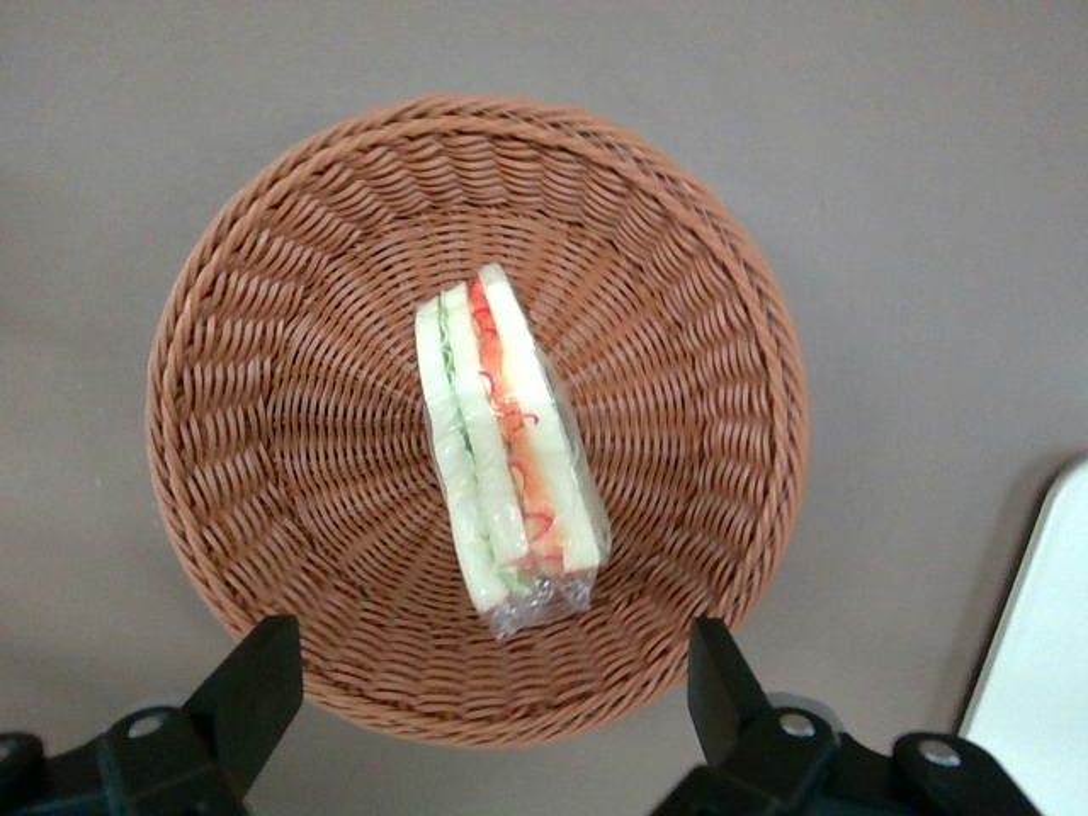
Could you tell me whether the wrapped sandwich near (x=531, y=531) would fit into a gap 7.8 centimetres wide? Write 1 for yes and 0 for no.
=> 1
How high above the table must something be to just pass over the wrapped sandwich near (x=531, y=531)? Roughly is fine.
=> 13 centimetres
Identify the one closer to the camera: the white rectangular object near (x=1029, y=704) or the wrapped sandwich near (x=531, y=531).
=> the wrapped sandwich
